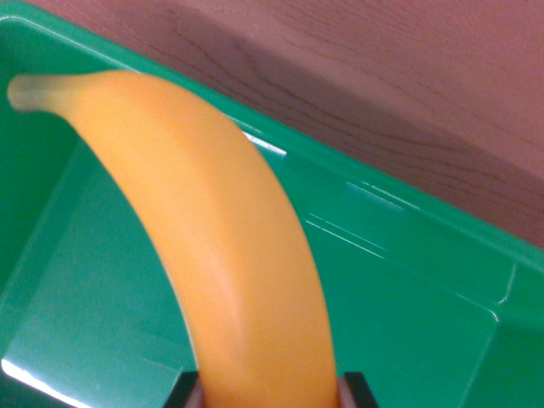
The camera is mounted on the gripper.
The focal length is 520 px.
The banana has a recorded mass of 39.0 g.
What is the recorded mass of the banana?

39.0 g

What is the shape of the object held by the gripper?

Elongated and curved

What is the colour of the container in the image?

The container is green.

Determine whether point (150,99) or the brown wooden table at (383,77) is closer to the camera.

Point (150,99).

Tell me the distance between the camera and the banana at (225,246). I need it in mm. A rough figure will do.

120 mm.

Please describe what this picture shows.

The picture shows a yellow-orange banana at the gripper's fingers above an otherwise empty green bin, which rests on a reddish-brown wood-grain surface.

